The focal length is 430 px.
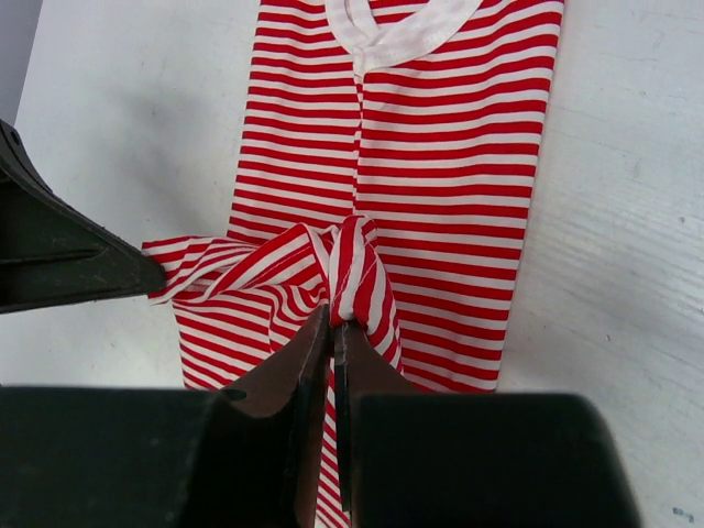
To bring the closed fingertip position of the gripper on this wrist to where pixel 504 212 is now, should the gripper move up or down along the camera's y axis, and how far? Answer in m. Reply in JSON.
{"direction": "up", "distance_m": 0.044}

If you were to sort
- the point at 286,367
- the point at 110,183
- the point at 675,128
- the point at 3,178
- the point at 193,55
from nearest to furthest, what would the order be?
the point at 286,367, the point at 675,128, the point at 3,178, the point at 193,55, the point at 110,183

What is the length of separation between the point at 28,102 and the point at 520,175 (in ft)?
1.837

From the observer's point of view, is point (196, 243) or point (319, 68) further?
point (319, 68)

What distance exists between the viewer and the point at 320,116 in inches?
10.42

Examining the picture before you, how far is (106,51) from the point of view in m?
0.401

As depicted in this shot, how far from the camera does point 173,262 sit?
23.4 cm

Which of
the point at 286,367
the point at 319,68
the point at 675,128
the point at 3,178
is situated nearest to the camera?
the point at 286,367

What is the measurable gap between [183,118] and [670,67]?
31.2cm

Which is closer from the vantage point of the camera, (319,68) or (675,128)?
(675,128)

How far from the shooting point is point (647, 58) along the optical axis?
0.177m

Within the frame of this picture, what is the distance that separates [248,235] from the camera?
0.293 meters

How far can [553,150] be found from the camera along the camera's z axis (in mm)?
195

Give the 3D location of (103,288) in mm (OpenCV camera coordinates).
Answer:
(-128, 9, 221)

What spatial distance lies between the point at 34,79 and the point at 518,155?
0.546 meters

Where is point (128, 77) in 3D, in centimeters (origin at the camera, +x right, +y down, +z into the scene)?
(-20.1, -17.3, 38.1)

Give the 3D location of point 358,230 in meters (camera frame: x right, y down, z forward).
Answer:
(0.002, -0.015, 0.165)

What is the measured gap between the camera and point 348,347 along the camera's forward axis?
10.4 cm

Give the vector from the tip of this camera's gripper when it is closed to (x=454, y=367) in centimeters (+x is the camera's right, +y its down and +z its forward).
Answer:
(5.7, 3.2, 6.5)

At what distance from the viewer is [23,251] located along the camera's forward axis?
0.687 ft

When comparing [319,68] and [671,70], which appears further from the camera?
[319,68]

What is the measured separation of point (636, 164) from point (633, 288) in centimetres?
5.2

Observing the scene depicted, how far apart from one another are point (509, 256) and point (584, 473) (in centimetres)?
18.3

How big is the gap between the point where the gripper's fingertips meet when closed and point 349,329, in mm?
32

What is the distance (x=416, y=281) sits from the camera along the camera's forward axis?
8.95 inches

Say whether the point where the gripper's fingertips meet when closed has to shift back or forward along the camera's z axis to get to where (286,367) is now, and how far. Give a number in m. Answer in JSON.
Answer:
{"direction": "back", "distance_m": 0.059}

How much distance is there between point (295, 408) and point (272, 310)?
0.191m
